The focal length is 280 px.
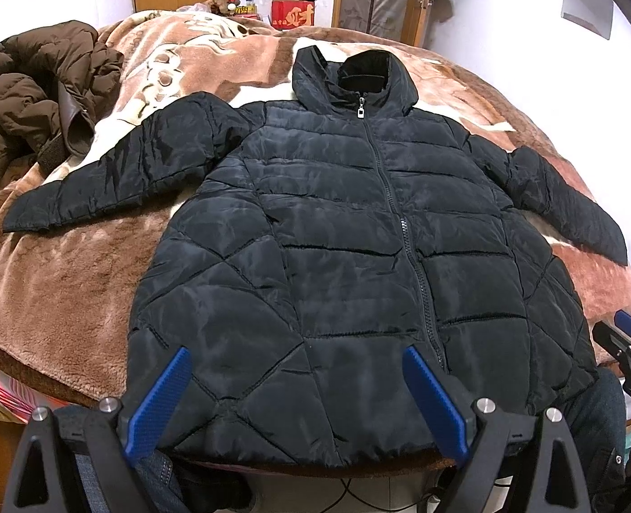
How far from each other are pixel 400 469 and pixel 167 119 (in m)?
0.484

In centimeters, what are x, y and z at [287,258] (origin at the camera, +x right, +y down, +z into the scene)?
(-2.5, 0.2, 24.9)

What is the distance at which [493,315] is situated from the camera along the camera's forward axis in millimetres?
226

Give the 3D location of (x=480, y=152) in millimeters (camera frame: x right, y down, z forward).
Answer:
(300, -189, 408)

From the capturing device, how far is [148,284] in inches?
7.50

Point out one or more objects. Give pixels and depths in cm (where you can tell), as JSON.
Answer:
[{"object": "crumpled brown jacket", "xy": [42, 99]}, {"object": "zipper", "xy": [407, 247], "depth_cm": 27.6}, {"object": "red box", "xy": [292, 13]}, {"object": "black quilted jacket", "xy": [344, 238], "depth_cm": 27.2}, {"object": "brown plush blanket", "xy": [74, 283], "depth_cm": 22.2}]

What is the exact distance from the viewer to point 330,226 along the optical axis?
10.96 inches

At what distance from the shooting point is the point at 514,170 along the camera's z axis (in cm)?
37.9

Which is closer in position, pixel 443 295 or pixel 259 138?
pixel 443 295

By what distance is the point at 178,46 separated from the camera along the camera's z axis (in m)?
0.508

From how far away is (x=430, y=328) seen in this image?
22.5cm

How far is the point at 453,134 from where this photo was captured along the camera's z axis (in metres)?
0.437

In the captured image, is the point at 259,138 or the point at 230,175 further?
the point at 259,138

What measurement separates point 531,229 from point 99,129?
858mm

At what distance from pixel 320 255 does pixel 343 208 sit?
73 millimetres

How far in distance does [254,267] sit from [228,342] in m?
0.073

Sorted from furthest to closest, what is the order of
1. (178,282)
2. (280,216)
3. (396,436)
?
(280,216) > (178,282) > (396,436)

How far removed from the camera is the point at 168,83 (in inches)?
20.10
